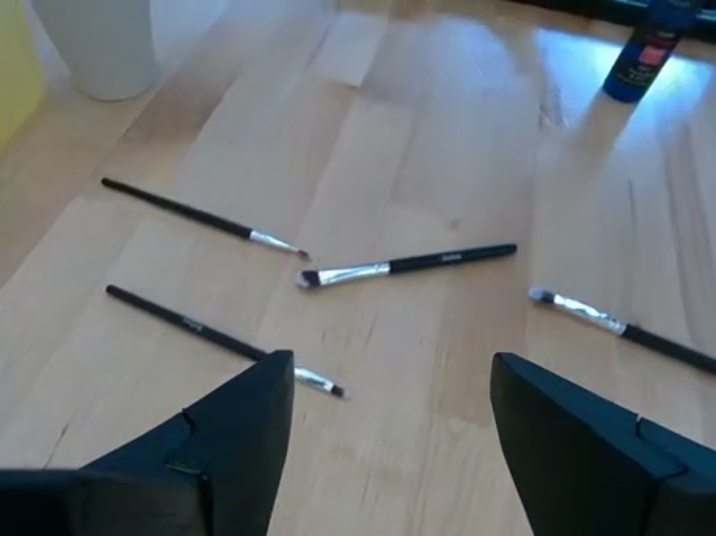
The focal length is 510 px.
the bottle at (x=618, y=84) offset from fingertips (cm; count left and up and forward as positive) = -21.0, 7.0, 34.0
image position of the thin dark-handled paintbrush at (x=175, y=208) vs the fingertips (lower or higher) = higher
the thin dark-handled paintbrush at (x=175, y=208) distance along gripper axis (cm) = 20.9
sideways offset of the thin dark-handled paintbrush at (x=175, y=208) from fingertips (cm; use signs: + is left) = 11.4
